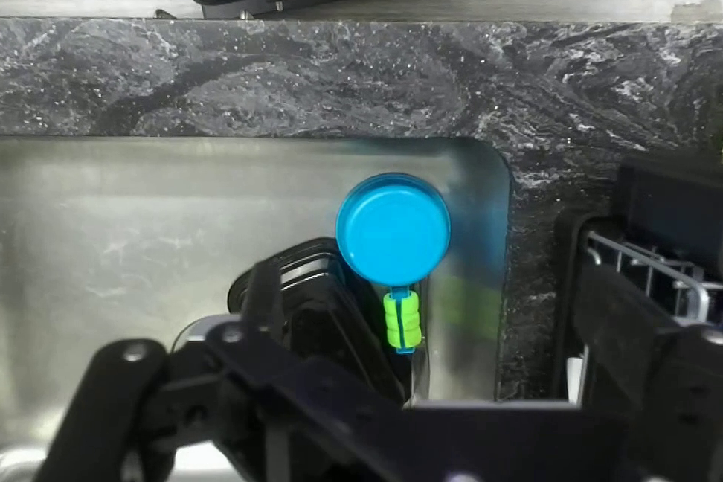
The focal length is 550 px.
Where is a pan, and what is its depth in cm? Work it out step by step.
Pixel: (393, 233)
Edges: (337, 245), (430, 271)
Size in pixels = sqrt((430 - 337)**2 + (271 - 245)**2) = 97 px
Physical size ~ 9.7 cm
Depth = focal length * physical size / size in pixels = 550 * 9.7 / 97 = 55.0 cm
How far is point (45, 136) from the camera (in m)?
0.43
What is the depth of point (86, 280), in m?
0.59
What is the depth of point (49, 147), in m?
0.56
